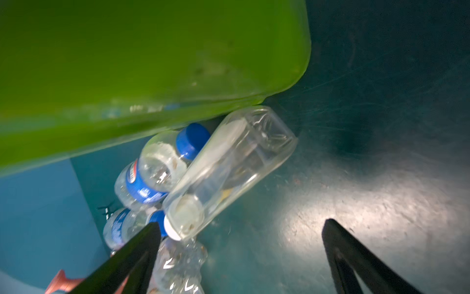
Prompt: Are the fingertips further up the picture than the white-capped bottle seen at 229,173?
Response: no

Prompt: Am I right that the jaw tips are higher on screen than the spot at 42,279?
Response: yes

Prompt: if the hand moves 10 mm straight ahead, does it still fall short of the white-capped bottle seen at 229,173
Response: yes

